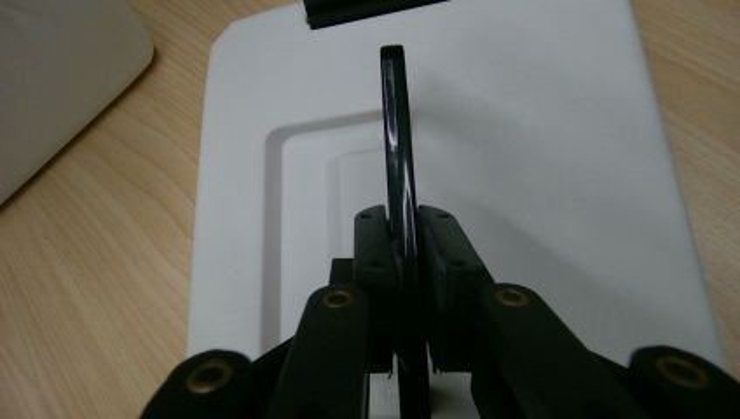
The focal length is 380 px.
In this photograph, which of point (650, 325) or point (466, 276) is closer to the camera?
point (466, 276)

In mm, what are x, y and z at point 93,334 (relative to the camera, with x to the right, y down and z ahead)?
(-136, 62, 185)

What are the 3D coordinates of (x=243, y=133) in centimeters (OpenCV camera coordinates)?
(-5.3, -3.2, 15.9)

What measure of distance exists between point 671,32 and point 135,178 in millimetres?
254

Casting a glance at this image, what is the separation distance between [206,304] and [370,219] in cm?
7.8

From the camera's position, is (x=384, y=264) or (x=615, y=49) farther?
(x=615, y=49)

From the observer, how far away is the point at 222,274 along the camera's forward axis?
0.14 metres

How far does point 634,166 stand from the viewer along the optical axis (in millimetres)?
125

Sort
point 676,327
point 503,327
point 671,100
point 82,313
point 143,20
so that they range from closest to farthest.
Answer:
1. point 503,327
2. point 676,327
3. point 671,100
4. point 82,313
5. point 143,20

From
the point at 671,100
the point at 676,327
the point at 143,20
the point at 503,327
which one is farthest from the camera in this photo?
the point at 143,20

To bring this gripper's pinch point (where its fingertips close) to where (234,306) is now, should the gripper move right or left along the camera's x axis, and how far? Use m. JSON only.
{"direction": "left", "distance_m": 0.056}

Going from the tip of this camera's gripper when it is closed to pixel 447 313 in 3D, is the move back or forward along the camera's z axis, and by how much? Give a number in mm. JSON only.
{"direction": "back", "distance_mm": 39}

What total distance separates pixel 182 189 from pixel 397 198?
0.470ft

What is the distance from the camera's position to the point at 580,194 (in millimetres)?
133

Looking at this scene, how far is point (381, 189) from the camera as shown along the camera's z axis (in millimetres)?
135

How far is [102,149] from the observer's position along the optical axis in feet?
0.70

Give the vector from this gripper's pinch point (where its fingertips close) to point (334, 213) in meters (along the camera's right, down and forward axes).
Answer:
(-0.022, -0.005, 0.028)

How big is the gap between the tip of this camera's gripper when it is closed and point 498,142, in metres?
0.05

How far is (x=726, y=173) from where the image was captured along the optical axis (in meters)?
0.13

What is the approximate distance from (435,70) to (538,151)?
0.05 metres

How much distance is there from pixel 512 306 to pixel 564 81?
0.315 ft

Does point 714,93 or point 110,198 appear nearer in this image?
point 714,93

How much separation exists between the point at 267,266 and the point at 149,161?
0.11 meters

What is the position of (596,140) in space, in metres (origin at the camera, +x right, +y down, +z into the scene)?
(0.072, -0.022, 0.120)

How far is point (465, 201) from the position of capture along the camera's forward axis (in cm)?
12.7

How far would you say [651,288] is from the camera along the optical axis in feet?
0.40

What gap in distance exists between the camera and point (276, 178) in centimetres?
15.2
